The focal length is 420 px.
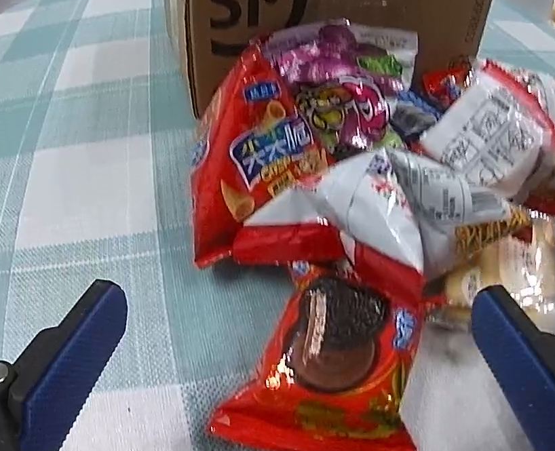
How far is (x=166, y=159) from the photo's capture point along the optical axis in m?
0.268

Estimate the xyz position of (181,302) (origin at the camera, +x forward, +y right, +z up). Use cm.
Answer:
(20.2, -4.8, -3.9)

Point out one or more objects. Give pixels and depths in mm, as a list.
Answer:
- glossy red cookie packet (336, 371): 148 mm

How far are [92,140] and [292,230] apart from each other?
0.598 feet

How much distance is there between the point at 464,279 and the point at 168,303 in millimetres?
145

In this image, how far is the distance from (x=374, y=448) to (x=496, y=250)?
4.63 inches

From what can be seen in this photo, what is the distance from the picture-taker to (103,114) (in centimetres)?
29.8

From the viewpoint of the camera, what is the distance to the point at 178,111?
0.995ft

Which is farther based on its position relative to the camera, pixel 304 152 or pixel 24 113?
pixel 24 113

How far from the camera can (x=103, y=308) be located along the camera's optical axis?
0.326ft

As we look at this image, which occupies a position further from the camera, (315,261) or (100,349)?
(315,261)

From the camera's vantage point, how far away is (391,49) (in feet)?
0.715

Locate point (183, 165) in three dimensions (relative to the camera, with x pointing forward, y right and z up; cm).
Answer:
(26.5, -6.1, 3.8)

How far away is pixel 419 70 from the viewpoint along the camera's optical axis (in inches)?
11.63

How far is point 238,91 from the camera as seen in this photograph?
7.28 inches

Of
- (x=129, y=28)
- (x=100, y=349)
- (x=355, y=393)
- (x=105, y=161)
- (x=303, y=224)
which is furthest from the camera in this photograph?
(x=129, y=28)

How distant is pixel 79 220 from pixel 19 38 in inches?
12.99

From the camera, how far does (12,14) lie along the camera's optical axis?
0.454 metres
